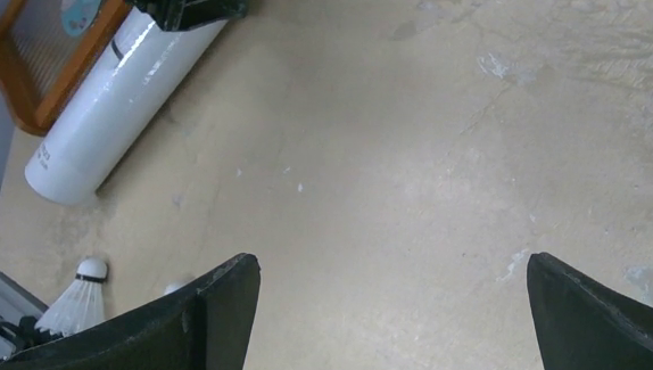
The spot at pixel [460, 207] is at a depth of 13.1in.
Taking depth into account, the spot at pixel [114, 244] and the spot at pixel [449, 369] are 15.4in apart.
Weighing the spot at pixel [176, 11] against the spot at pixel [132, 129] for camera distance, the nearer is the spot at pixel [176, 11].
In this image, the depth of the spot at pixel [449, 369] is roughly 12.8in.
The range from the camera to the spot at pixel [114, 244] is 22.0in.
